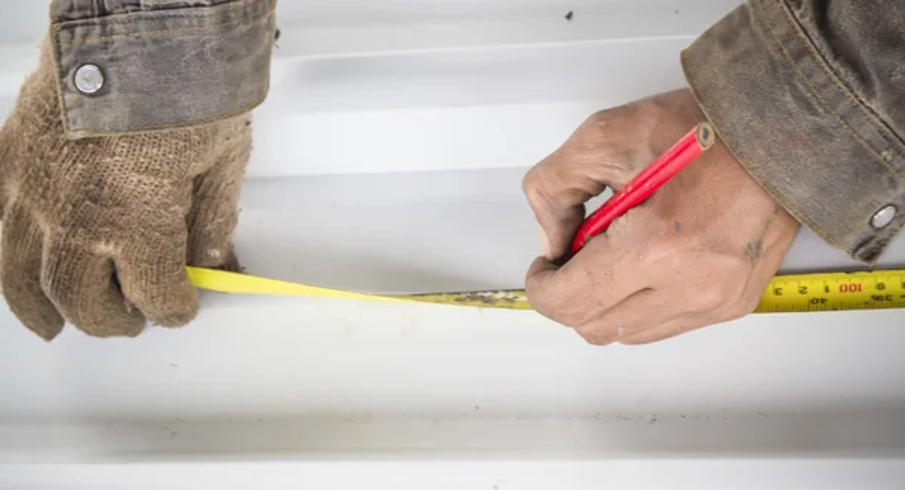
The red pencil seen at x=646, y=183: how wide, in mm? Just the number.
9
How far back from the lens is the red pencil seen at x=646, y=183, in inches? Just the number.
19
